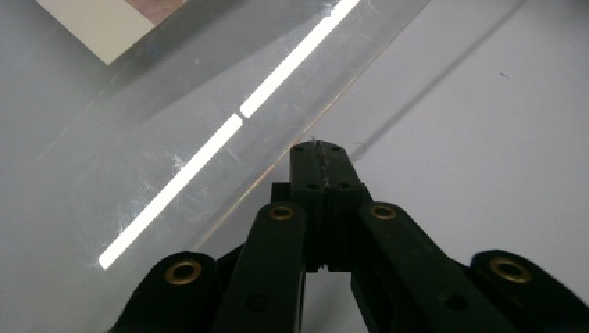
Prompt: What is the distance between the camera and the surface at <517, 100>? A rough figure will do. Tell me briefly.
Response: Estimated at 6 in.

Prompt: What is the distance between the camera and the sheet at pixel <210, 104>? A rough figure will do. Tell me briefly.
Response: Estimated at 5 in.

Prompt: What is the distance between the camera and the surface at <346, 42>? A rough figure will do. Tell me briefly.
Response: Estimated at 6 in.

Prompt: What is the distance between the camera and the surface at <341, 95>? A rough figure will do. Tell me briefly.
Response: Estimated at 6 in.

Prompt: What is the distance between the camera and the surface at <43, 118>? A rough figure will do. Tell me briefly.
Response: Estimated at 5 in.

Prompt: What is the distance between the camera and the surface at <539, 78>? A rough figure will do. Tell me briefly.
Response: Estimated at 7 in.

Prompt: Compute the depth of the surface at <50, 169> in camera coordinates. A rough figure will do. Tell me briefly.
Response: About 4 in.

